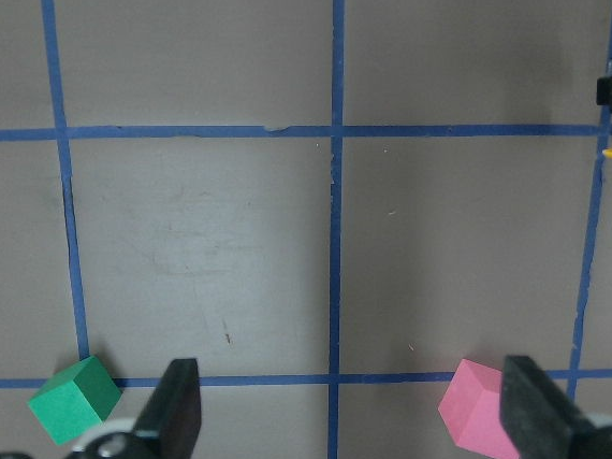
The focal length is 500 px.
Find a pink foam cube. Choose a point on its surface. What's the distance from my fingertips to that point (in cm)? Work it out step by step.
Where the fingertips would meet: at (349, 367), depth ≈ 15.9 cm
Pink foam cube: at (470, 403), depth ≈ 44.6 cm
Ahead = object depth − fingertip depth = 44.6 − 15.9 = 28.7 cm
Right of the fingertips ≈ 12.8 cm
Down from the fingertips ≈ 10.2 cm
Distance = √(ahead² + right² + down²) = √(28.7² + 12.8² + 10.2²) = 33.0 cm
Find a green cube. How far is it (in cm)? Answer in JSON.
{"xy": [79, 397], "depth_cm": 43.3}
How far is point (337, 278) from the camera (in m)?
0.47
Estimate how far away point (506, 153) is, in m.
0.45
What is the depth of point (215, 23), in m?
0.42
